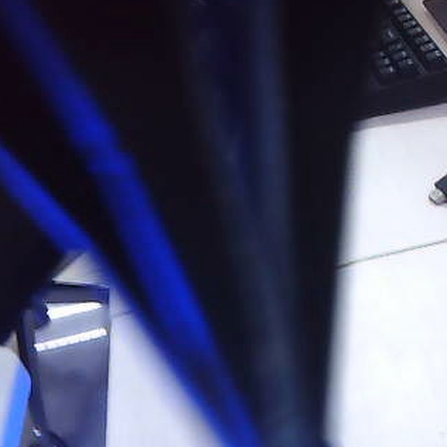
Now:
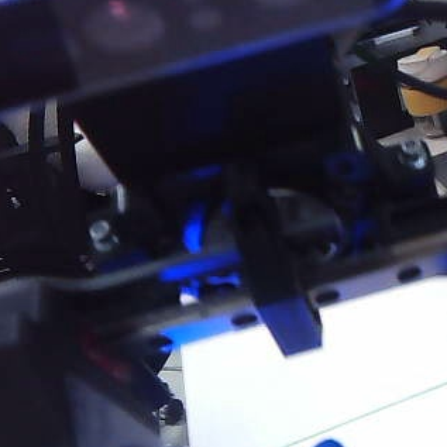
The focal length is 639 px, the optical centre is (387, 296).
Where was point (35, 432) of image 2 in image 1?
moved
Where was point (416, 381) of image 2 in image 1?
[378, 241]
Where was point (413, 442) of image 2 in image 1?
[365, 305]
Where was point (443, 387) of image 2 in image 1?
[408, 250]
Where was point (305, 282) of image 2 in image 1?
moved
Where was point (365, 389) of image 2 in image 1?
hidden
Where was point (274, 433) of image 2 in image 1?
hidden
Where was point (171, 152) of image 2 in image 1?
moved
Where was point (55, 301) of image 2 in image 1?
moved
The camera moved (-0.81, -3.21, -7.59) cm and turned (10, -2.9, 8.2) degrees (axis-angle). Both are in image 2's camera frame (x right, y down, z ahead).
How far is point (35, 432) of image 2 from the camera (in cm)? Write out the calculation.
Same point in image 1: it moved, so can't triangulate
Depth by eye: about 11.9 cm
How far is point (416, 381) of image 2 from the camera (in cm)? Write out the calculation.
Same point in image 1: (378, 241)
Lens distortion: small
Corrected for the turn = (378, 241) rotated by (-10, 2.9, -8.2) degrees = (411, 352)
Parallax in y = 352 - 381 = -29 px
Pixels from centre = 352 - 296 = 56 px
Depth = (focal length * move down - pixels from centre * move ahead) / parallax = (639 * (-3.21) - 56 * (-7.59)) / (-29) = (-2051.19 - (-425.04)) / (-29) = -1626.15 / (-29) = 56.1 cm
